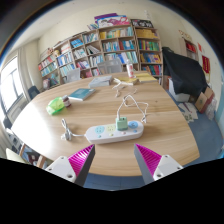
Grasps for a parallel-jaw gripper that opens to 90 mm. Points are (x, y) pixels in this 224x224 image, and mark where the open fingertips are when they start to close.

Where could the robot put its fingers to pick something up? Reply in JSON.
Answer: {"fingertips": [[64, 130], [70, 126]]}

